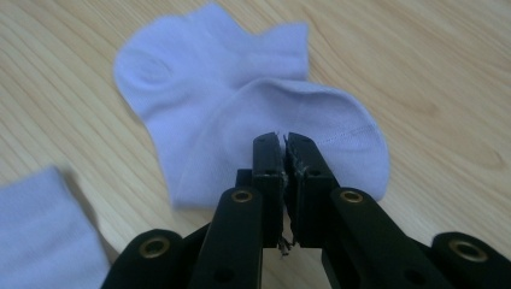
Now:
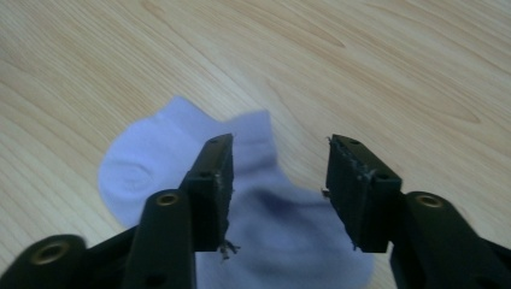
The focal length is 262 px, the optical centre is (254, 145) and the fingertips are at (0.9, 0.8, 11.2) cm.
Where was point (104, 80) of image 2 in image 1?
out of view
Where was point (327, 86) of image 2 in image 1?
[365, 21]
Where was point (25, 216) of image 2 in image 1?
[37, 108]
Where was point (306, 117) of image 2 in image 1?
[342, 47]
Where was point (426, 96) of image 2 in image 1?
[466, 43]
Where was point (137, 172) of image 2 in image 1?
[157, 65]
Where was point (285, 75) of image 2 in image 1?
[322, 4]
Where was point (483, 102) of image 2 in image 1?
out of view
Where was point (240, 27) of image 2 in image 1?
out of view
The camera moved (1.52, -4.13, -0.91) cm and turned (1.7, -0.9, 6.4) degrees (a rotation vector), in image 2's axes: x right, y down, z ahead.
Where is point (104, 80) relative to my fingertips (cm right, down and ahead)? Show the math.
In image 1: out of view, so can't triangulate
Estimated depth: about 17.1 cm
Right of the camera = (x - centre x) * depth / focal length = (104 - 254) * 17.1 / 262 = -9.8 cm
Down from the camera = (y - centre y) * depth / focal length = (80 - 145) * 17.1 / 262 = -4.2 cm
From the fingertips = (right, down, depth) - fingertips = (-9.8, -4.2, 17.1) - (0.9, 0.8, 11.2) = (-10.7, -5.0, 5.9) cm
Between the fingers? no
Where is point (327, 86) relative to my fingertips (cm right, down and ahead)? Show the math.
In image 1: (365, 21)
Lens distortion: small
Corrected for the turn = (365, 21) rotated by (-1.7, 0.9, -6.4) degrees = (354, 18)
Disparity in y = 18 - 86 = -68 px
Pixels from centre = 18 - 145 = -127 px
Depth = (focal length * move down - pixels from centre * move ahead) / disparity = (262 * (-4.13) - (-127) * (-0.91)) / (-68) = (-1082.06 - 115.57) / (-68) = -1197.63 / (-68) = 17.6 cm
Right of the camera = (x - centre x) * depth / focal length = (327 - 254) * 17.6 / 262 = 4.9 cm
Down from the camera = (y - centre y) * depth / focal length = (86 - 145) * 17.6 / 262 = -4.0 cm
From the fingertips = (right, down, depth) - fingertips = (4.9, -4.0, 17.6) - (0.9, 0.8, 11.2) = (4.0, -4.8, 6.4) cm
Between the fingers? no
